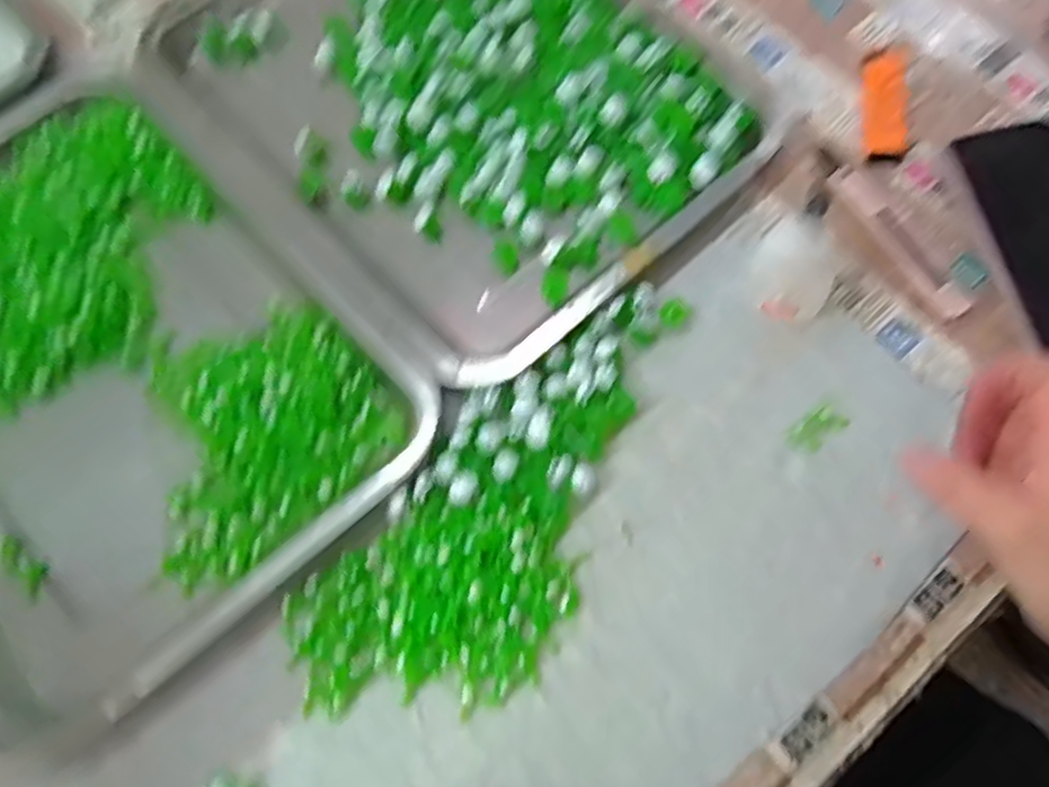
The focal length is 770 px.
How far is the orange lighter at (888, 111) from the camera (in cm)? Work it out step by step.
Endpoints: (883, 48), (886, 162)
Actual size ≈ 6.8 cm
Size in pixels = √((886 - 883)² + (162 - 48)²) = 114 px
Depth = focal length × actual size / size in pixels = 770 × 6.8 / 114 = 45.9 cm
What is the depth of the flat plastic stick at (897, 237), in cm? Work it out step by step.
Endpoints: (837, 170), (958, 318)
Actual size ≈ 10.9 cm
Size in pixels = √((958 - 837)² + (318 - 170)²) = 191 px
Depth = focal length × actual size / size in pixels = 770 × 10.9 / 191 = 43.9 cm
